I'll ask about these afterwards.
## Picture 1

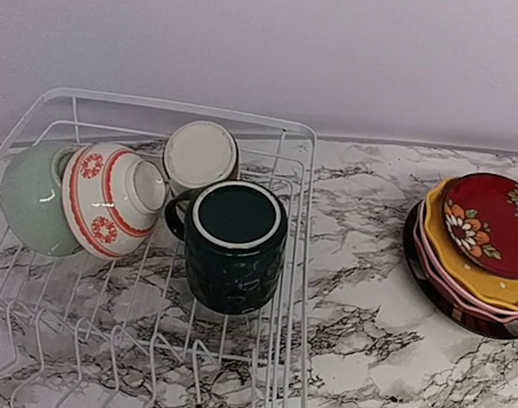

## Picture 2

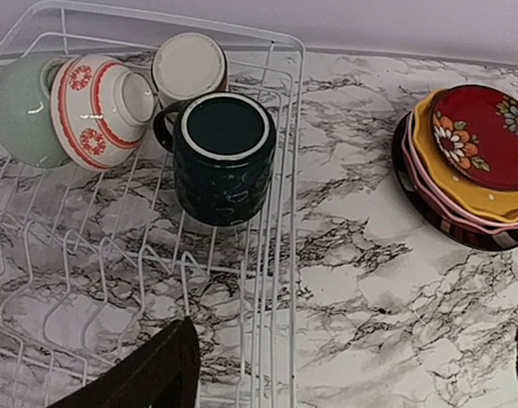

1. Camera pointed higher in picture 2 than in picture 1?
no
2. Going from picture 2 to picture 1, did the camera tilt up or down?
up
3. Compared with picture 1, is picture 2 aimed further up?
no
